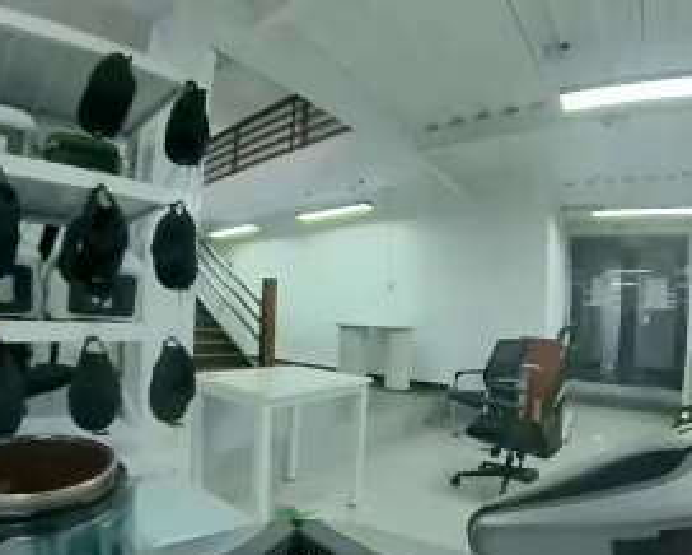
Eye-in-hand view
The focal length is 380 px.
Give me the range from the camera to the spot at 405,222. around 4.75 m
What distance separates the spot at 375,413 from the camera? around 3.61 m
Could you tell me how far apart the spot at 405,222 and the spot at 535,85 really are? around 2.27 m
